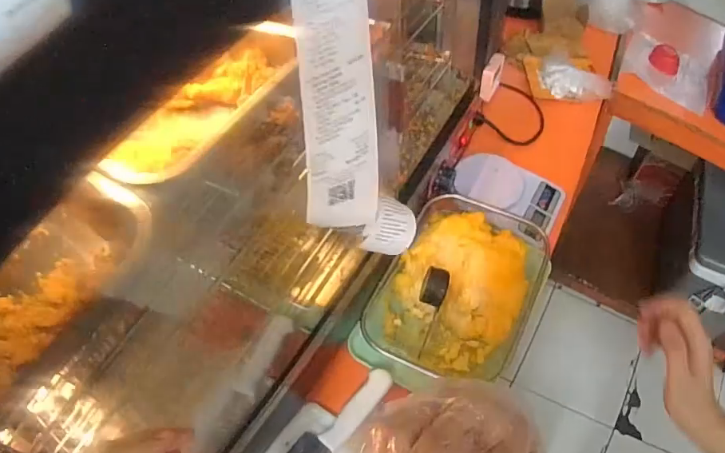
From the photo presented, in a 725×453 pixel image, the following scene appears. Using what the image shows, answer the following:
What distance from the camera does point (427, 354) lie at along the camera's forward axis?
0.679 metres

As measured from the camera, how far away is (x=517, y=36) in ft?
3.579

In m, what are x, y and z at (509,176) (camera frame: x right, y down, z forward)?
(0.257, -0.084, 0.822)

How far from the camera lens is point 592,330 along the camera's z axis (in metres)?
1.540

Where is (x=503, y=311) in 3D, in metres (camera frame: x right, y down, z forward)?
(0.199, 0.120, 0.665)

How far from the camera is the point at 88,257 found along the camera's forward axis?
1.083 ft

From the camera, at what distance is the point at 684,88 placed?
3.496 ft

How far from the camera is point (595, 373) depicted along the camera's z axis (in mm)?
1481

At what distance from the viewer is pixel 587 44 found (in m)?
1.009

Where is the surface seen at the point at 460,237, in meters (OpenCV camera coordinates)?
(0.150, 0.017, 0.742)

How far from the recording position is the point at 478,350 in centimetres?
67.2

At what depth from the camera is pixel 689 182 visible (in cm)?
144.1

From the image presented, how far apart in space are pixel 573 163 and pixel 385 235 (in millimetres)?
608
